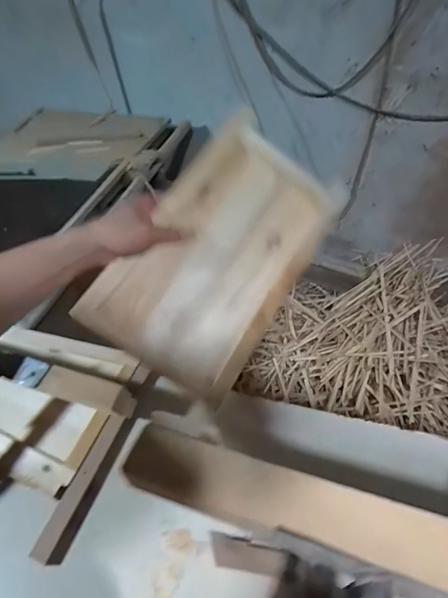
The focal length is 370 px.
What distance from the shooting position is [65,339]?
766 millimetres

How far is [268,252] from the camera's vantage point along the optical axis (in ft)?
1.762

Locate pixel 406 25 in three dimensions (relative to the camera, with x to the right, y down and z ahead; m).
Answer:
(0.835, -1.254, 1.676)

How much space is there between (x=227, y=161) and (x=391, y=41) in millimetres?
1717

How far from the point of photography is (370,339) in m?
1.169

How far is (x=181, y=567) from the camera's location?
1.605 feet

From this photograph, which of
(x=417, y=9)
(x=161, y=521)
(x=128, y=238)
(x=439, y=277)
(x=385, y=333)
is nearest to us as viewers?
(x=128, y=238)

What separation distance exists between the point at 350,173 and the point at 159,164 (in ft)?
3.203

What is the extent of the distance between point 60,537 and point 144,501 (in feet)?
0.409

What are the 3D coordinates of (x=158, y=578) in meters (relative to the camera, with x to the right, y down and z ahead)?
(-0.086, 0.370, 0.484)

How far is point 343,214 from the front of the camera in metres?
1.926

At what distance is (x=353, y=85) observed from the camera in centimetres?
170.8

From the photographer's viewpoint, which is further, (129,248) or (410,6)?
(410,6)

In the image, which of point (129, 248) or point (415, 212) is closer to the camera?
point (129, 248)

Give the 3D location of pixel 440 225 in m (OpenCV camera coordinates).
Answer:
(1.156, -0.391, 1.949)

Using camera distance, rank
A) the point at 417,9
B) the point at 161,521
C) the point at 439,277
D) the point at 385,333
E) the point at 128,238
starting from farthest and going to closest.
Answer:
the point at 417,9 > the point at 439,277 > the point at 385,333 > the point at 161,521 > the point at 128,238

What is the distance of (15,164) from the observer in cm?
152.1

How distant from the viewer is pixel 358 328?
1205 millimetres

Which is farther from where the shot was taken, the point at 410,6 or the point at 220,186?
the point at 410,6

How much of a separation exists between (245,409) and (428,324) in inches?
33.12

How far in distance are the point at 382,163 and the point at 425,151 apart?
18.6 centimetres

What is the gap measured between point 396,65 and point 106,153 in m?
1.367

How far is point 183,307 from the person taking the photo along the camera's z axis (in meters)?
0.528
